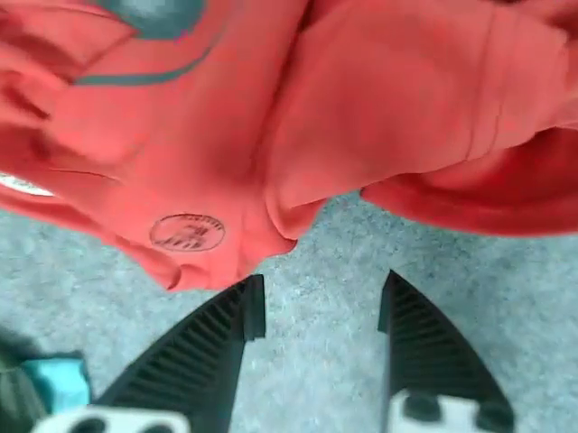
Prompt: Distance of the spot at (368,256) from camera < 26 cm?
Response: Yes

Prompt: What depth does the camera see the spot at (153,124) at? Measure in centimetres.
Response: Looks like 15.5 cm.

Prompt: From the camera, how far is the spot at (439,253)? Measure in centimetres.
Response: I'd estimate 20.4 cm.

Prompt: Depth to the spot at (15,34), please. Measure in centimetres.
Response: 16.3 cm, roughly.

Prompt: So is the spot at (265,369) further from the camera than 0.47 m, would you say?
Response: No

